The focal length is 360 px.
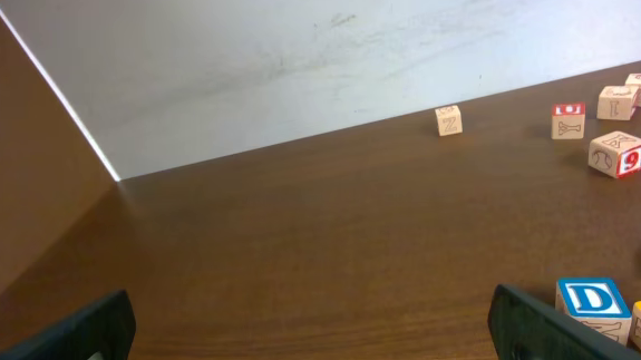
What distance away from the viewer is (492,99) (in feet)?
1.842

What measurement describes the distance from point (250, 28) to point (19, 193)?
441mm

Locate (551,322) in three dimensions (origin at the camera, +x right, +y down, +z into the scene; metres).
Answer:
(0.046, 0.029, 0.073)

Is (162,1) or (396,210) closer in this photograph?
(396,210)

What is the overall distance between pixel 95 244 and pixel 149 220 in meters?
0.085

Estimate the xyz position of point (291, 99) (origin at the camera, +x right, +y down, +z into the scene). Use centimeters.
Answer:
(-4.9, -13.5, 60.7)

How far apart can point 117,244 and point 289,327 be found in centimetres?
33.5

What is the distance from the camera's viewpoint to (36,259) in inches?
21.43

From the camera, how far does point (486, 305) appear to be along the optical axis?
10.66 inches

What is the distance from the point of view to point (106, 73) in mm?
613

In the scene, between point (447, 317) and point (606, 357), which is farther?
point (447, 317)

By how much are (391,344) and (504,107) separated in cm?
40.8

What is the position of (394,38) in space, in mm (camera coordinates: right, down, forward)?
(110, -212, 542)

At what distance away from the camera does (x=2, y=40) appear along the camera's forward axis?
0.573 metres

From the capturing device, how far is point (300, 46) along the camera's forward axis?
56.0 cm

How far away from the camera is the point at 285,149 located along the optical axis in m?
0.619

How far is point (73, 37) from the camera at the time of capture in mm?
587

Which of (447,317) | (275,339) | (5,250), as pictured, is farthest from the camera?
(5,250)

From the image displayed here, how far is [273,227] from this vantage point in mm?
435

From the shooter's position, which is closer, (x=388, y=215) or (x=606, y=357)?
(x=606, y=357)

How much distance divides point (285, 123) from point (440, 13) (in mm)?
294

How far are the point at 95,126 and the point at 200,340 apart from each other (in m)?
0.534

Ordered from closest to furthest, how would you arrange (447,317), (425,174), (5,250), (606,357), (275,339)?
1. (606,357)
2. (447,317)
3. (275,339)
4. (425,174)
5. (5,250)
